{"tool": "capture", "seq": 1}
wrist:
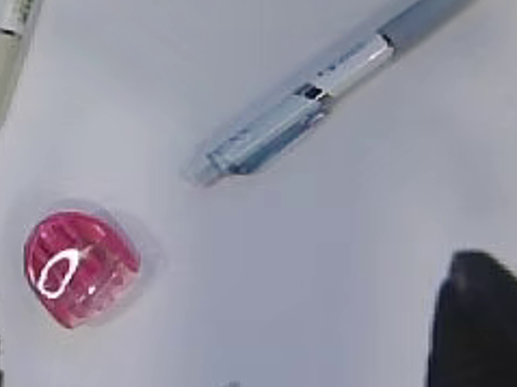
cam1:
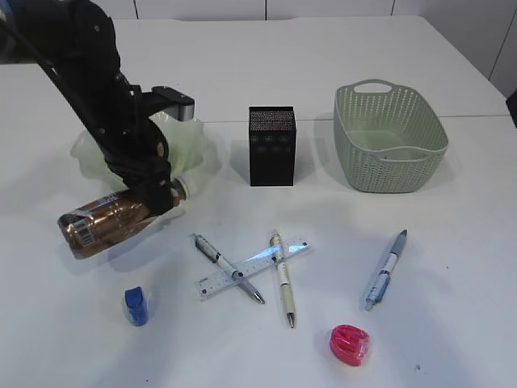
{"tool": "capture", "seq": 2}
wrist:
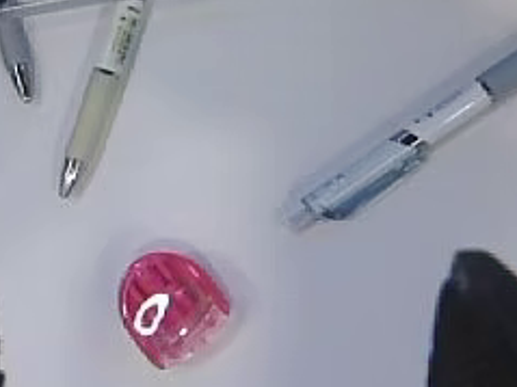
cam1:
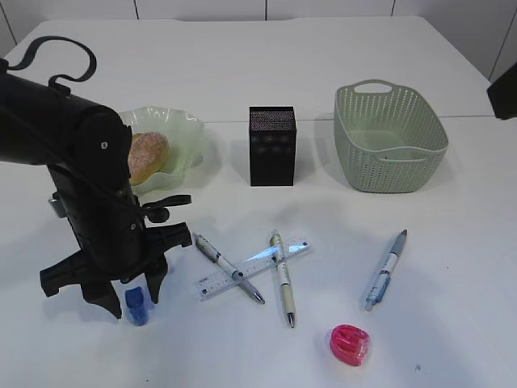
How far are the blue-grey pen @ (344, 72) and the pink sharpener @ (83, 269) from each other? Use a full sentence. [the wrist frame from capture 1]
The blue-grey pen @ (344, 72) and the pink sharpener @ (83, 269) sit about 12.6 cm from each other.
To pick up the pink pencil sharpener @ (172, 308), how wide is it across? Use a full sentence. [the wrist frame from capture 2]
The real-world width of the pink pencil sharpener @ (172, 308) is close to 4.1 cm.
